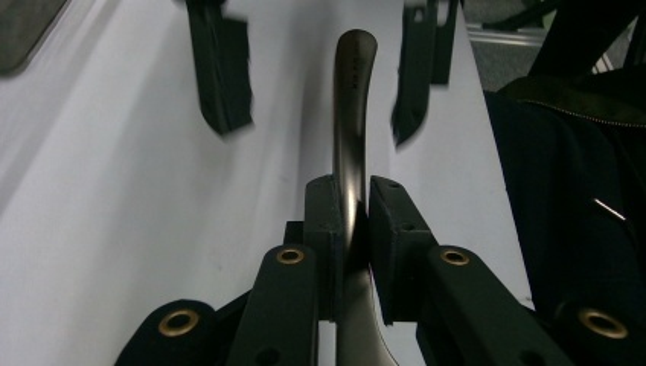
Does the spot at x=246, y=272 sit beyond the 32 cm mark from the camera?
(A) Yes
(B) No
B
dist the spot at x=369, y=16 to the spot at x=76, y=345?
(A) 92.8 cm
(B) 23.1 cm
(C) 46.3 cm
B
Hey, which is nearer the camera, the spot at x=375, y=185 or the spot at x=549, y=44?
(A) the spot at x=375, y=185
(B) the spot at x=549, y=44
A
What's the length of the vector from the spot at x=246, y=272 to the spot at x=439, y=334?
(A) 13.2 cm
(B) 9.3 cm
B
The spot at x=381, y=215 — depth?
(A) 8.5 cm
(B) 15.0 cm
A
